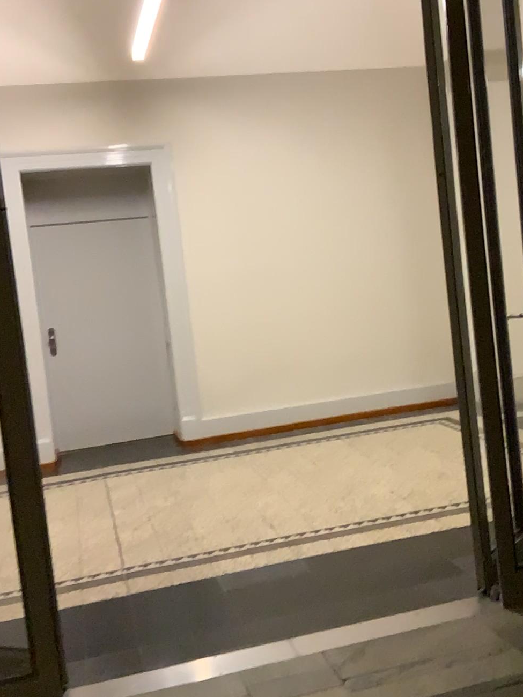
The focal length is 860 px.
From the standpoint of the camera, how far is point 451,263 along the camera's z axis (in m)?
3.29

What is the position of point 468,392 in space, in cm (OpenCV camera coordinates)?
(81, 17, 335)

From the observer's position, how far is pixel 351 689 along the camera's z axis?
2837 millimetres

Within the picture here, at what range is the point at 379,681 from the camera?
2865mm

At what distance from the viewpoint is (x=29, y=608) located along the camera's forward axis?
3.00m

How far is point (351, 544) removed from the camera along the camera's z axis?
166 inches

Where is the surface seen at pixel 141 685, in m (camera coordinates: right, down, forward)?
(-0.41, 1.16, 3.04)

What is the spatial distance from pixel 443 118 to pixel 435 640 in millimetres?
1950

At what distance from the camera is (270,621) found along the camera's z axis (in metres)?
3.45

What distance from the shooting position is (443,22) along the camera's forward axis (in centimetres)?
312

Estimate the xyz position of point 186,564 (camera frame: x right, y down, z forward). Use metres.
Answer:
(-0.36, 1.04, 4.21)

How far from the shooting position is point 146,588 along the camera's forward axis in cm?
391

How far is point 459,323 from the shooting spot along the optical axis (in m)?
3.33
